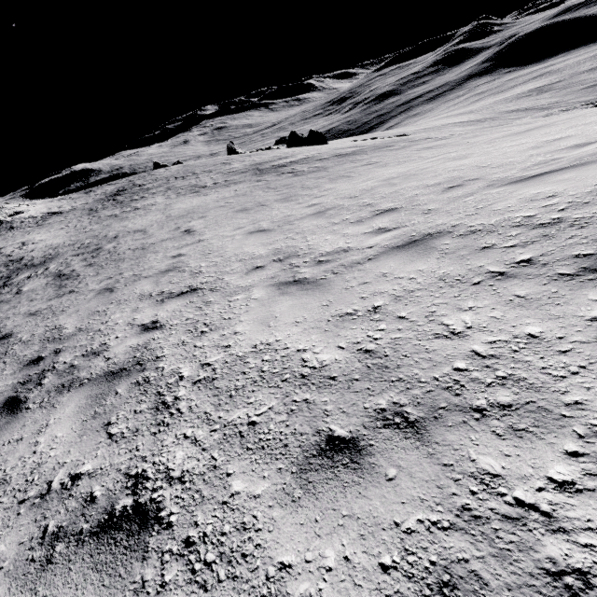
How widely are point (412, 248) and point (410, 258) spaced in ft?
1.03

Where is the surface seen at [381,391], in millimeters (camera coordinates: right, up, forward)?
(536, -602, 1938)

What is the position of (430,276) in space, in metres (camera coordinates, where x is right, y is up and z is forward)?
(1.35, 0.22, 3.06)

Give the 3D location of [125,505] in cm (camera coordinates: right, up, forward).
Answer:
(-113, -134, 194)

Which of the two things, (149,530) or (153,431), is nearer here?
(149,530)

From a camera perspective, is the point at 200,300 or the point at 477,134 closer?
the point at 200,300

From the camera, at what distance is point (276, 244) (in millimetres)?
6383

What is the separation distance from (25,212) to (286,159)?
42338 millimetres

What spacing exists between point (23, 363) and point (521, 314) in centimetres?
721

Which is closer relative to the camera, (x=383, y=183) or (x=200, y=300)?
(x=200, y=300)

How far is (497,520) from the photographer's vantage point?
1.18 meters

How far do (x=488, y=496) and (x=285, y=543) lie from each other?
36.5 inches

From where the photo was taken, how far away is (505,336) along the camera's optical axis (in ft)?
6.49

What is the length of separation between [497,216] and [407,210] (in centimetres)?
210

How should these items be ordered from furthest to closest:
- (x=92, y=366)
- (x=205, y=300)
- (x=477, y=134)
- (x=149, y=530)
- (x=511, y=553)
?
1. (x=477, y=134)
2. (x=205, y=300)
3. (x=92, y=366)
4. (x=149, y=530)
5. (x=511, y=553)

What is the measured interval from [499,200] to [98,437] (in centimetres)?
547

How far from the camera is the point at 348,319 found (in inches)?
113

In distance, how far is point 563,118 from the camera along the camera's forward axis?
833 cm

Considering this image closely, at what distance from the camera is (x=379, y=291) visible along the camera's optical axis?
10.4ft

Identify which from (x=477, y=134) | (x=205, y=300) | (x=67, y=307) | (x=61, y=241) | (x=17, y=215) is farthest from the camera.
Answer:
(x=17, y=215)

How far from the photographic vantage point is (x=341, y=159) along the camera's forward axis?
16.5 m

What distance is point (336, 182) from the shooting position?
11.4 metres

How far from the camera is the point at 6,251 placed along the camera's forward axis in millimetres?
23703
